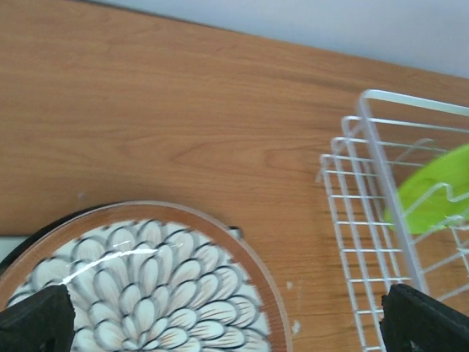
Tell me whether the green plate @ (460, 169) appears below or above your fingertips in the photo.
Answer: above
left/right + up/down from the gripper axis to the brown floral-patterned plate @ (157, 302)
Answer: left 5.2 centimeters, down 11.6 centimeters
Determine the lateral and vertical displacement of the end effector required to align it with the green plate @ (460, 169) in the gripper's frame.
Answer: right 22.8 centimeters, down 4.7 centimeters
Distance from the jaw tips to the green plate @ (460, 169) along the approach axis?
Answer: approximately 22.5 centimeters
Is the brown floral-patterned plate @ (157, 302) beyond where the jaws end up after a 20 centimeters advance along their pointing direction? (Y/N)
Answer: N
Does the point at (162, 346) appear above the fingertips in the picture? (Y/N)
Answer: N
